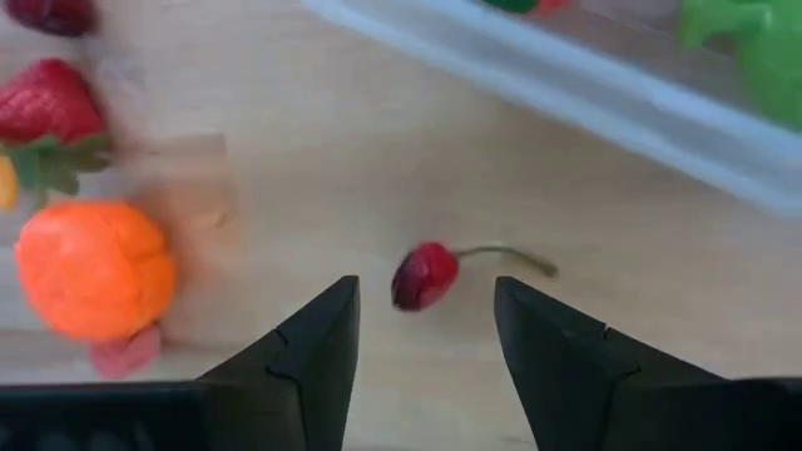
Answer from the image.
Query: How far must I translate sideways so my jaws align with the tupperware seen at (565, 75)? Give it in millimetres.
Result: right 35 mm
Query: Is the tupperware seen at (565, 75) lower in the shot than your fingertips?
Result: no
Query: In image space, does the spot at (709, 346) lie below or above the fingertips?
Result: below
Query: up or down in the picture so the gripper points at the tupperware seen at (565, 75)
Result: up
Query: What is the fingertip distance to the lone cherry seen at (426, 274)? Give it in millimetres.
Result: ~13 mm
